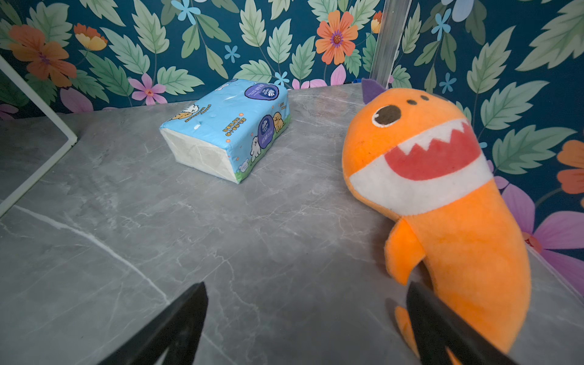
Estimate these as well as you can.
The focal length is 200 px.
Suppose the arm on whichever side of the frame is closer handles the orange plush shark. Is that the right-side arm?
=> Yes.
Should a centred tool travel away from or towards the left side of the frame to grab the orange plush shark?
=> Away from.
